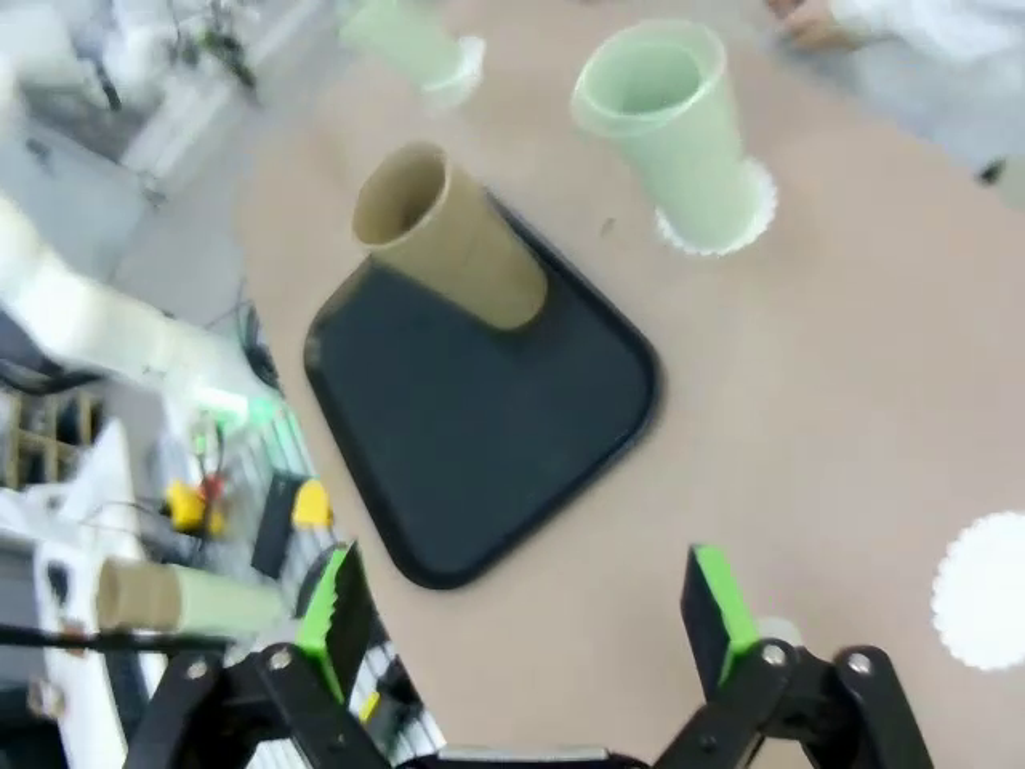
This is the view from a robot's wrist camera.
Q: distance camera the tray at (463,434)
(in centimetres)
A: Roughly 46.6 centimetres
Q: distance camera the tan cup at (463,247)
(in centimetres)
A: Roughly 36.7 centimetres
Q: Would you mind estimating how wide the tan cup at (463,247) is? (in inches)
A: Roughly 2.9 inches
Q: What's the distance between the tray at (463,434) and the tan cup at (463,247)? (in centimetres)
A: Roughly 16.1 centimetres
